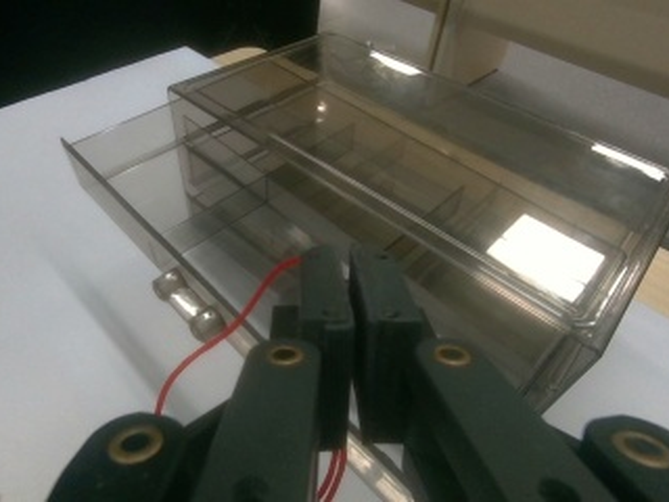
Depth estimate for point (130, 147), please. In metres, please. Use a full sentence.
Point (130, 147) appears at a camera distance of 0.238m.
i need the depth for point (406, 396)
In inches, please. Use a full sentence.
Relative to the camera, point (406, 396) sits at a depth of 3.0in.
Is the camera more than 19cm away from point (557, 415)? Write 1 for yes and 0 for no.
1
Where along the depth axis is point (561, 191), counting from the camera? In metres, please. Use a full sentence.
The depth of point (561, 191) is 0.232m.
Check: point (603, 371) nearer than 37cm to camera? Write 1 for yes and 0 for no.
1
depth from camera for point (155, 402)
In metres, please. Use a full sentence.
The estimated depth of point (155, 402) from the camera is 0.231m.
